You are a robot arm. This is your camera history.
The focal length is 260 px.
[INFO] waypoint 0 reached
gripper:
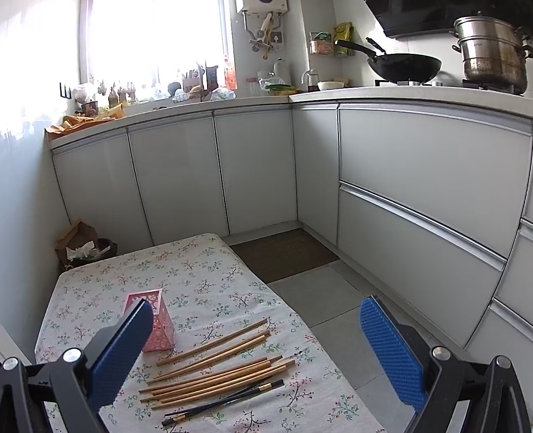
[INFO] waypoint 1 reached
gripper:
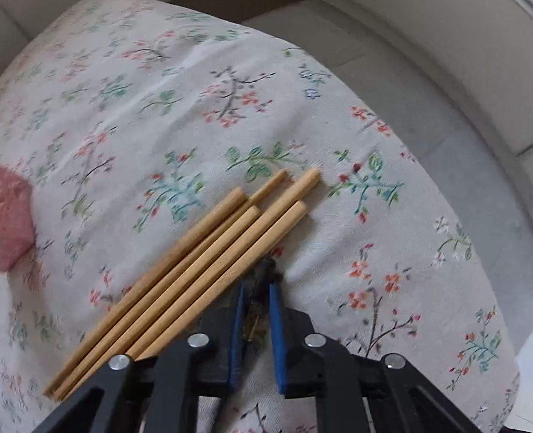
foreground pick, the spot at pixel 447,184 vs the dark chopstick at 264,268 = dark chopstick at 264,268
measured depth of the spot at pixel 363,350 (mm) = 112
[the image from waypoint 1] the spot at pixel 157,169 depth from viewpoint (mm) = 147
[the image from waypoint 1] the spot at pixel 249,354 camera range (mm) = 117
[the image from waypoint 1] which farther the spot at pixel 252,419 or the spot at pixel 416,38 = spot at pixel 416,38
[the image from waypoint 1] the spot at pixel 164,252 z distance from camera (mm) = 133
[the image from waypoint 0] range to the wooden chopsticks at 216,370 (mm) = 383
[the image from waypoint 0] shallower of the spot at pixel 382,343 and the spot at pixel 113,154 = spot at pixel 382,343
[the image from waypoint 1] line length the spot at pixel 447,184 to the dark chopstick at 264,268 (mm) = 510
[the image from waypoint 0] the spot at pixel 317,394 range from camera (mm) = 322
